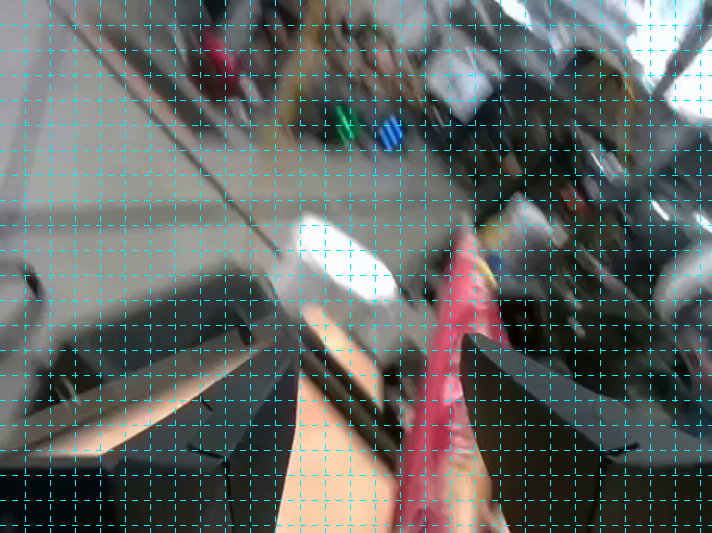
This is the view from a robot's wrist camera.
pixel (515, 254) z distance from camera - 4 ft.
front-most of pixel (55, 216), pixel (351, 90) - Pixel (55, 216).
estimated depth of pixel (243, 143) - 12 ft.
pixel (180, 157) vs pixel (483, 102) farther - Pixel (483, 102).
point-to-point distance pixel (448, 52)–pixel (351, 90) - 3 ft.
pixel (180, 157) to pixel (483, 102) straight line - 9 ft.
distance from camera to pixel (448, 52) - 15 ft.
